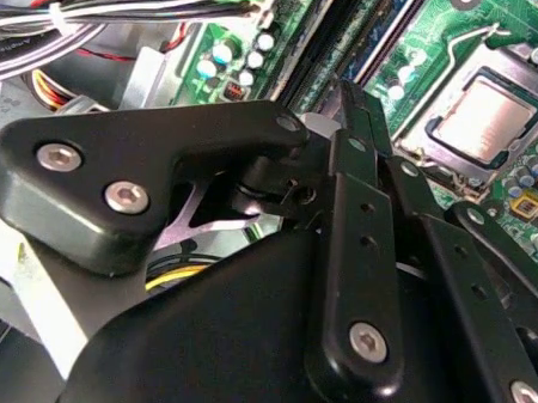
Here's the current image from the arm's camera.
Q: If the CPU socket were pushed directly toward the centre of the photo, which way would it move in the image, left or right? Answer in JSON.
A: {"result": "left"}
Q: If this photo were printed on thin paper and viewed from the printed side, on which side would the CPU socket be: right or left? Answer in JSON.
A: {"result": "right"}
